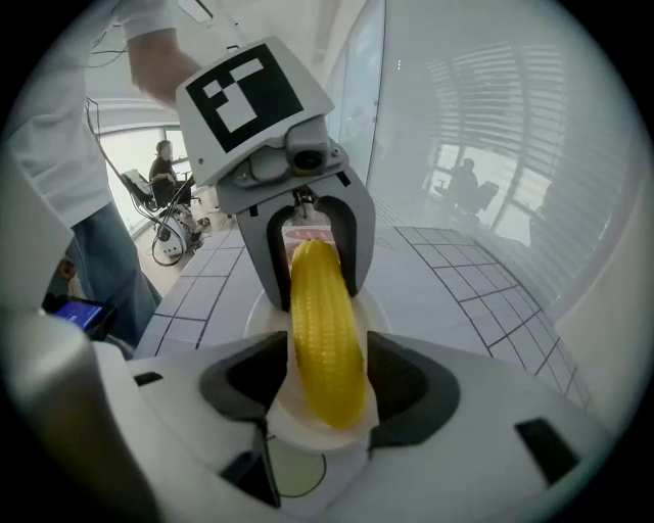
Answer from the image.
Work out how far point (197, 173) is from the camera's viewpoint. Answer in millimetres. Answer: approximately 65 mm
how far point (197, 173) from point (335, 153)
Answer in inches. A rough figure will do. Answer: approximately 3 in
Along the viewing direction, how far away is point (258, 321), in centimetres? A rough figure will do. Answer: approximately 13 cm
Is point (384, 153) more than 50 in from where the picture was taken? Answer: no
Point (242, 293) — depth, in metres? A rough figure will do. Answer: approximately 0.17 m
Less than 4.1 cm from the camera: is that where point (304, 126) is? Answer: no
